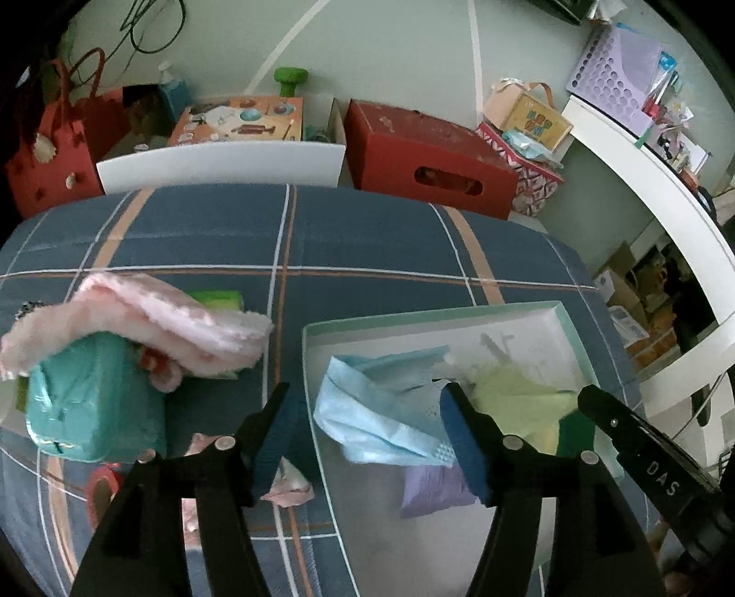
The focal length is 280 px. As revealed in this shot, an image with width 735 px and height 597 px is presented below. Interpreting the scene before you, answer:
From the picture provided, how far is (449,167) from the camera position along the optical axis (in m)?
0.445

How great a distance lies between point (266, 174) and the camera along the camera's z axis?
34.8cm

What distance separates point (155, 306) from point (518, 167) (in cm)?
68.9

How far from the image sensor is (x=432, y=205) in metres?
0.384

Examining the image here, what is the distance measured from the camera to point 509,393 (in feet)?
0.669

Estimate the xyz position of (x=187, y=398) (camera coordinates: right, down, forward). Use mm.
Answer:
(-129, 59, 169)

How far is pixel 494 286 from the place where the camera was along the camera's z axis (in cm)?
31.1

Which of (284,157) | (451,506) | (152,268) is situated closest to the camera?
(451,506)

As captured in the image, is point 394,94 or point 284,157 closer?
point 284,157

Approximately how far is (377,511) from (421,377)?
9.9 cm

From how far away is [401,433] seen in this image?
0.431ft

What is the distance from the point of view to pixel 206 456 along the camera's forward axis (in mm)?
65

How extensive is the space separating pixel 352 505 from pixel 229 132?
0.507 meters

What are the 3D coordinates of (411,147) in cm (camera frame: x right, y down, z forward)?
(7.6, -28.2, 40.9)

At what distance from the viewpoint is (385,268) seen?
28.1cm

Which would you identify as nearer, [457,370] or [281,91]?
[457,370]

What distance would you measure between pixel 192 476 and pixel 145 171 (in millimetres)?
439
